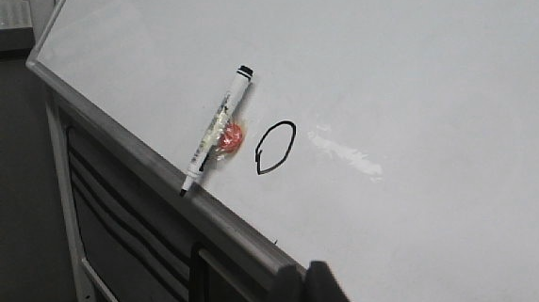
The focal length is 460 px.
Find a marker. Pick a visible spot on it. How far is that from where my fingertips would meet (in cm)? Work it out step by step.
Where the fingertips would meet: at (308, 298), depth ≈ 11.7 cm
Marker: at (241, 80), depth ≈ 43.4 cm
Forward = object depth - fingertip depth = 43.4 - 11.7 = 31.7 cm
Right of the fingertips ≈ -6.0 cm
Down from the fingertips ≈ -12.0 cm
Total distance = √(forward² + right² + down²) = √(31.7² + (-6.0)² + (-12.0)²) = 34.4 cm
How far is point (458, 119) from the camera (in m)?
0.330
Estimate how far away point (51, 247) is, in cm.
103.2
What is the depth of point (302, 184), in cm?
39.2
